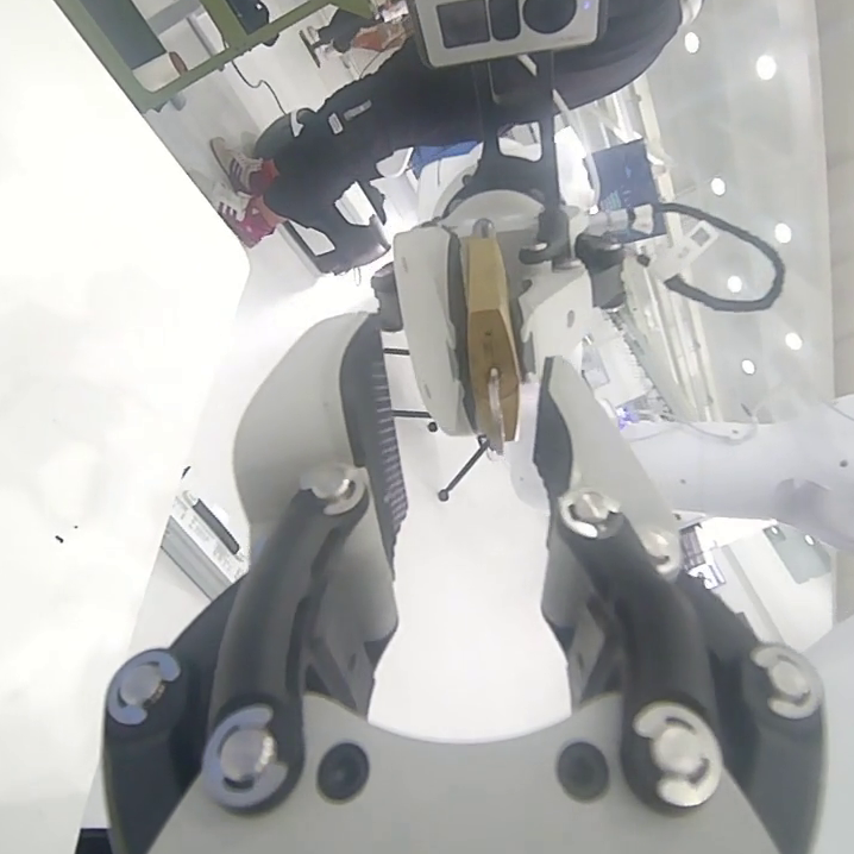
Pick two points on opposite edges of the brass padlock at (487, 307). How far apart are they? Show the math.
Physical size ~ 5.8 cm
Edges: (480, 231), (500, 444)
Size in the image = sqrt((500 - 480)**2 + (444 - 231)**2) = 214 px
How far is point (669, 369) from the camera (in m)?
5.41
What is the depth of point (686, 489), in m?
0.54
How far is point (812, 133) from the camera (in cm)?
394.7
